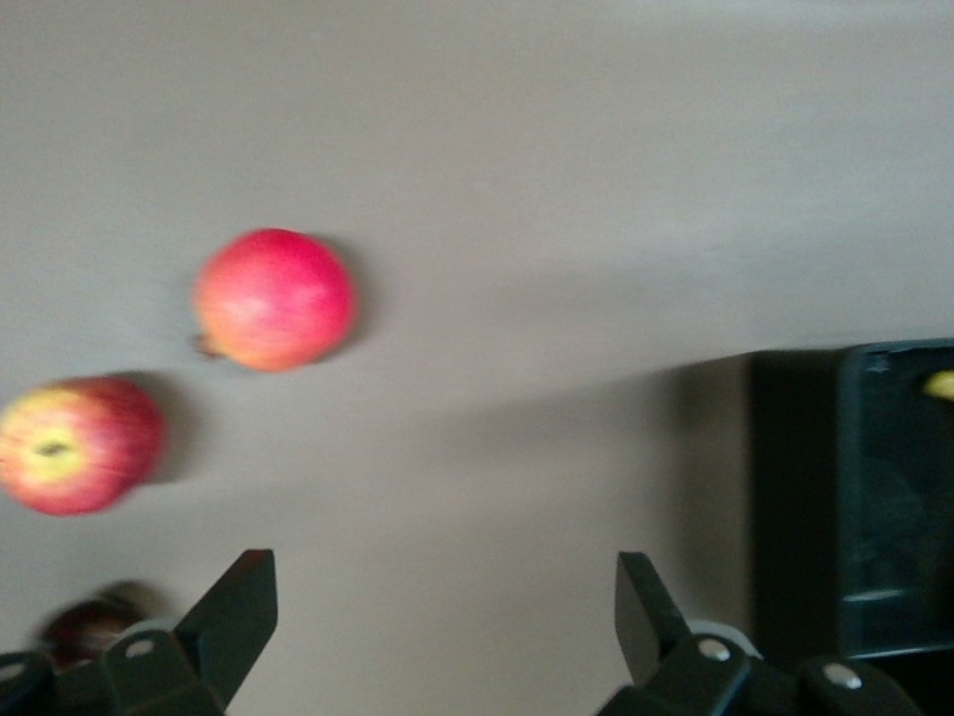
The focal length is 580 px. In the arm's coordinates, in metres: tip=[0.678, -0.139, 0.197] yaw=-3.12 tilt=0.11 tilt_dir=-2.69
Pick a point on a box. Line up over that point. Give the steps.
Box: at (871, 492)
Where the gripper would land: (434, 450)
Offset right in the picture ~ 0.299 m
Offset up in the picture ~ -0.041 m
Picture right, in the arm's axes = (cos(yaw), sin(yaw)) = (cos(-3.12), sin(-3.12)) = (-1.000, -0.022)
Picture up, in the arm's axes = (-sin(yaw), cos(yaw)) = (0.022, -1.000)
Move = offset right * picture right + offset up * picture up = 0.299 * (-1.000, -0.022) + (-0.041) * (0.022, -1.000) = (-0.300, 0.034) m
Target = tip + move = (0.678, -0.139) + (-0.300, 0.034) = (0.378, -0.105) m
Length of the move = sqrt((-0.300)**2 + 0.034**2) = 0.302 m
Lined up to begin with (within 0.02 m)? 0.302 >= 0.02, so no
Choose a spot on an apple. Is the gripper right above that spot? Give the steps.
Apple: at (76, 445)
Where the gripper would land: (434, 450)
Offset right in the picture ~ -0.178 m
Offset up in the picture ~ 0.020 m
Picture right, in the arm's axes = (cos(yaw), sin(yaw)) = (cos(-3.12), sin(-3.12)) = (-1.000, -0.022)
Picture up, in the arm's axes = (-sin(yaw), cos(yaw)) = (0.022, -1.000)
Move = offset right * picture right + offset up * picture up = -0.178 * (-1.000, -0.022) + 0.020 * (0.022, -1.000) = (0.178, -0.016) m
Target = tip + move = (0.678, -0.139) + (0.178, -0.016) = (0.856, -0.155) m
Length of the move = sqrt(0.178**2 + (-0.016)**2) = 0.179 m
Lined up (within 0.02 m)? 0.179 >= 0.02, so no
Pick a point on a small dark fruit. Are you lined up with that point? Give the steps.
Small dark fruit: at (91, 627)
Where the gripper would land: (434, 450)
Offset right in the picture ~ -0.188 m
Offset up in the picture ~ -0.082 m
Picture right, in the arm's axes = (cos(yaw), sin(yaw)) = (cos(-3.12), sin(-3.12)) = (-1.000, -0.022)
Picture up, in the arm's axes = (-sin(yaw), cos(yaw)) = (0.022, -1.000)
Move = offset right * picture right + offset up * picture up = -0.188 * (-1.000, -0.022) + (-0.082) * (0.022, -1.000) = (0.186, 0.086) m
Target = tip + move = (0.678, -0.139) + (0.186, 0.086) = (0.864, -0.053) m
Length of the move = sqrt(0.186**2 + 0.086**2) = 0.205 m
Lined up (within 0.02 m)? 0.205 >= 0.02, so no
